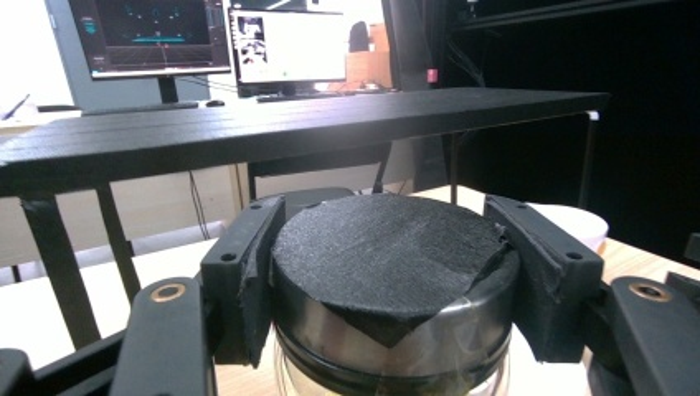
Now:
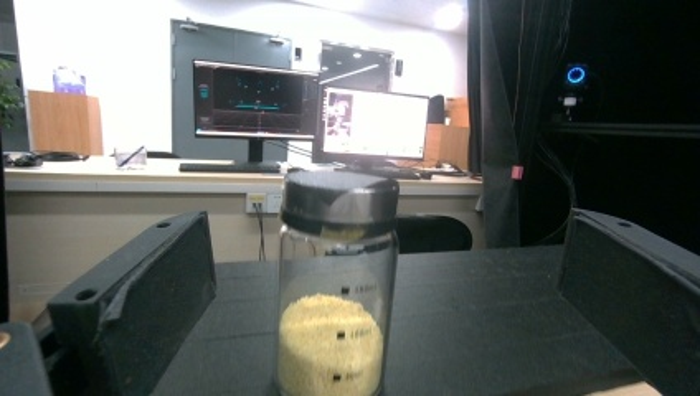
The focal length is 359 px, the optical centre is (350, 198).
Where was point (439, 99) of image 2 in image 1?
[362, 26]
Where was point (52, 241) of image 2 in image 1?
out of view
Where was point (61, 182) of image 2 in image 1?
out of view
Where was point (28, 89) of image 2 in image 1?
out of view
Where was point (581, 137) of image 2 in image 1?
[487, 34]
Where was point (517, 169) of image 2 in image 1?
[432, 72]
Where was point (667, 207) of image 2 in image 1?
[559, 87]
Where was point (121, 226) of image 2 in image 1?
hidden
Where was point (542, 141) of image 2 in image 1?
[452, 42]
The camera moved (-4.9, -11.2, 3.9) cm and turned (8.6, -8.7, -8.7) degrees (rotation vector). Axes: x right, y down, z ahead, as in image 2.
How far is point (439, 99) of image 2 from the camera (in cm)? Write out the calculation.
Same point in image 1: (362, 26)
Lens distortion: small
With the camera's turn undone = (362, 26) rotated by (-8.6, 8.7, 8.7) degrees = (436, 93)
Parallax in y = 93 - 99 = -6 px, too small to triangulate
Depth ≈ 465.0 cm
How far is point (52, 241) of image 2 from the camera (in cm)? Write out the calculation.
Same point in image 1: out of view, so can't triangulate
Depth ≈ 130.2 cm
